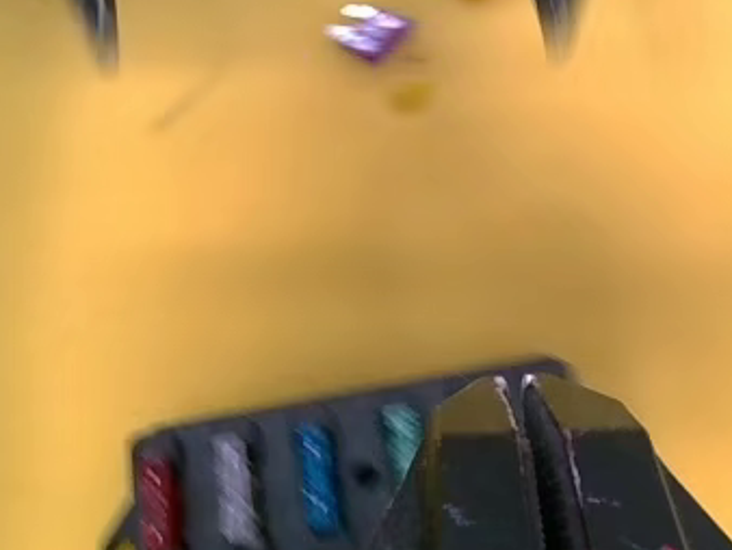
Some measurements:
range to the point at <401, 388>: 7 inches.
the point at <245, 457> camera range: 6 inches.
camera-to-point at <399, 386> distance: 7 inches.
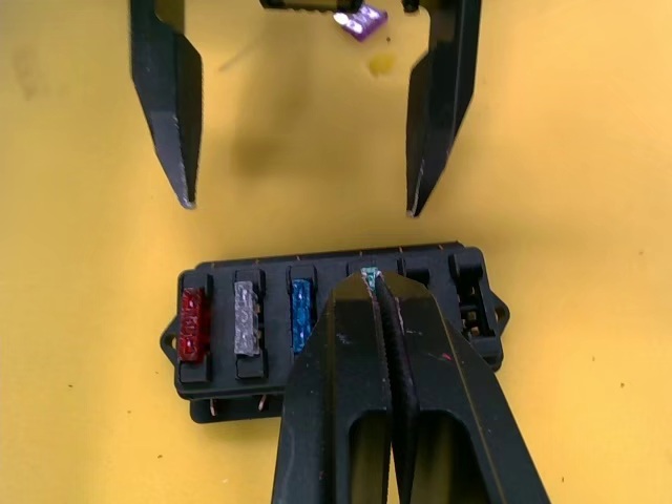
range to the point at <291, 299>: 5 inches.
the point at <222, 344> camera range: 4 inches.
camera-to-point at <206, 394> distance: 4 inches.
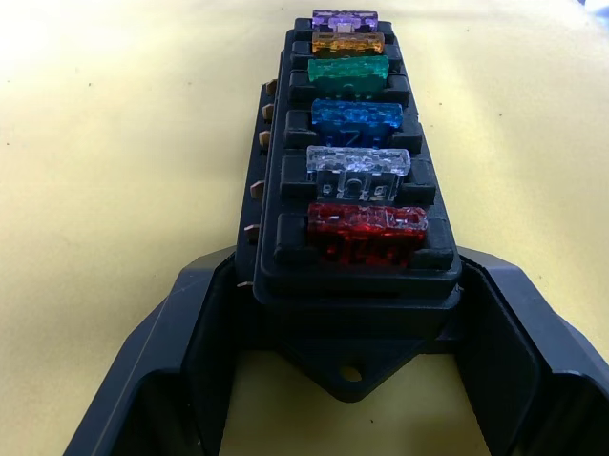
range to the point at <250, 212>: 4 inches.
the point at <331, 38> camera range: 4 inches.
camera-to-point at <113, 325> distance: 4 inches.
